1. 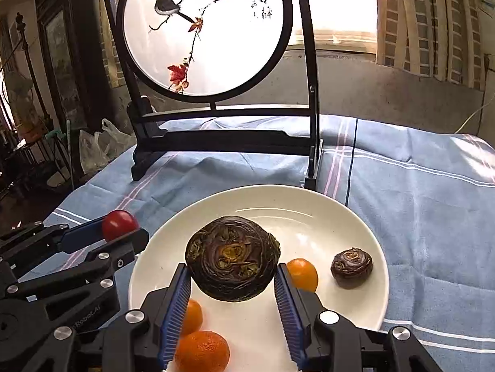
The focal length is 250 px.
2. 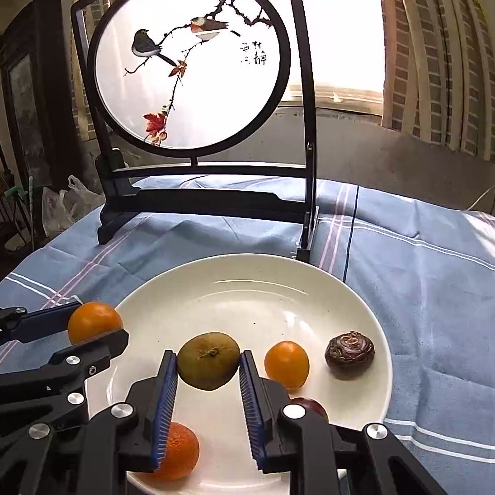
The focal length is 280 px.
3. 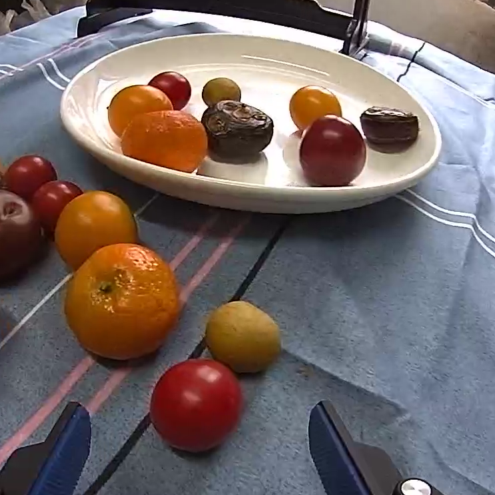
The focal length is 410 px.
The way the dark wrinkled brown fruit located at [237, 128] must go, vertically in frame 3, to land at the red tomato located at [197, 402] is down.
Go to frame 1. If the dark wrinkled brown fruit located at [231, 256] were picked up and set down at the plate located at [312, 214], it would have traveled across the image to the right.
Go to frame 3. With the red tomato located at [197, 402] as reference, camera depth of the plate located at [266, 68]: farther.
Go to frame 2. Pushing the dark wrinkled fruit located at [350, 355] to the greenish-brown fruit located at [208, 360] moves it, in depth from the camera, closer
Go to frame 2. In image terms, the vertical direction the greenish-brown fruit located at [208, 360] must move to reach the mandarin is down.
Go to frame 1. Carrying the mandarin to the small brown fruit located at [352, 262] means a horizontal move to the right in the frame.
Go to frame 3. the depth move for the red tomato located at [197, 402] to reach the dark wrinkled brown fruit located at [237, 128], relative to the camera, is farther
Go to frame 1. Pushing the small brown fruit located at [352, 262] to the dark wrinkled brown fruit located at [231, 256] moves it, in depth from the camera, closer
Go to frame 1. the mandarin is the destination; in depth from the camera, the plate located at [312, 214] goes closer
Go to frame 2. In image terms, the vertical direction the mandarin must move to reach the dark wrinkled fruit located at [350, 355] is up.
